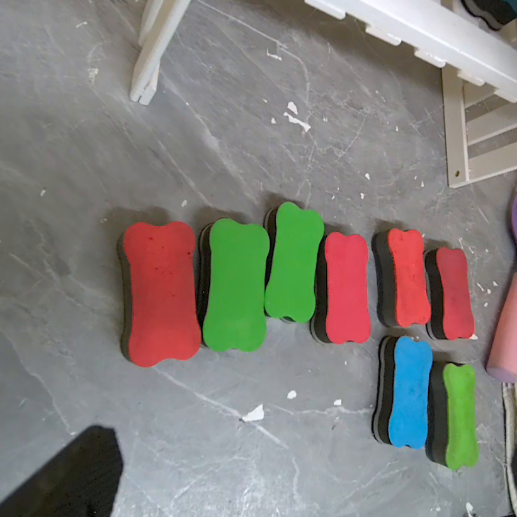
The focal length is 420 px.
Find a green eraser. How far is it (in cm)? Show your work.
Pixel: (296, 227)
Edge pixels: (271, 261), (317, 263)
Size in pixels = √((317 − 271)² + (263 − 261)²) = 46 px
Physical size ≈ 3.2 cm
Distance from the camera = focal length × physical size / size in pixels = 420 × 3.2 / 46 = 29.2 cm
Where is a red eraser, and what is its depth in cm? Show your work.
Pixel: (162, 335)
Edge pixels: (126, 295), (195, 293)
Size in pixels = √((195 − 126)² + (295 − 293)²) = 69 px
Physical size ≈ 3.5 cm
Distance from the camera = focal length × physical size / size in pixels = 420 × 3.5 / 69 = 21.3 cm
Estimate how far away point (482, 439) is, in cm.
36.7
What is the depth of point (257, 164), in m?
0.30
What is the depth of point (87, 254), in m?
0.23
